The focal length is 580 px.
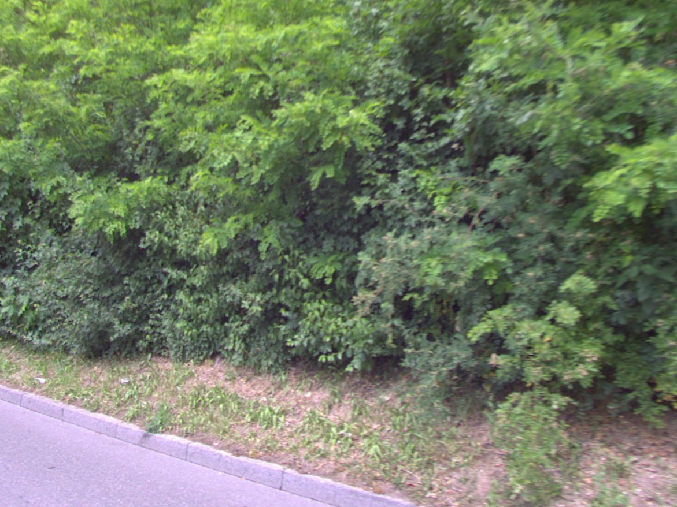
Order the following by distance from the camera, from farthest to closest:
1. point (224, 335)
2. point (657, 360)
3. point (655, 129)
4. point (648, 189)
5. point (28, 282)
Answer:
point (28, 282)
point (224, 335)
point (657, 360)
point (655, 129)
point (648, 189)

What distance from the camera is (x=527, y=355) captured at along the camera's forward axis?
13.0 ft

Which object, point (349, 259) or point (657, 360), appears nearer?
point (657, 360)

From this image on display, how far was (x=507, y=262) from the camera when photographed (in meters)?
3.50

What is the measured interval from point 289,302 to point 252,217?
2.58ft

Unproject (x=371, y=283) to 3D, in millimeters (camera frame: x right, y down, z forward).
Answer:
(246, 231, 4585)

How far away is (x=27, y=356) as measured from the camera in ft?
24.6

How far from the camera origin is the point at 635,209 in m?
3.04

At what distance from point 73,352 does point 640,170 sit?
6.59 meters

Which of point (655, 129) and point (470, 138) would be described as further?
point (470, 138)

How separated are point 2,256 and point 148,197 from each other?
3779mm

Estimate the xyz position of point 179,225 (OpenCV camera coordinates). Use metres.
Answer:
(-1.59, -0.27, 5.61)

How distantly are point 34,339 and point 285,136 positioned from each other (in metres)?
5.42

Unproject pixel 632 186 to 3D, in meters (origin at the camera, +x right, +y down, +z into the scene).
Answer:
(1.51, -0.34, 3.26)

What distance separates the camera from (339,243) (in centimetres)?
462

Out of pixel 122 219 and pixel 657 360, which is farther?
pixel 122 219

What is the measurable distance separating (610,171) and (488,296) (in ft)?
3.12

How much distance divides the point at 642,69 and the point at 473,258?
4.23 feet

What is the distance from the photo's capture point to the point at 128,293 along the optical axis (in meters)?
6.18

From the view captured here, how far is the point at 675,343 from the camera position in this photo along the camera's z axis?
3488mm

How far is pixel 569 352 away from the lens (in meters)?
3.30

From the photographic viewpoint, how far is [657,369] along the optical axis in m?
3.45

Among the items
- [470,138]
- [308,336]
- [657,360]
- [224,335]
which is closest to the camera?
[657,360]
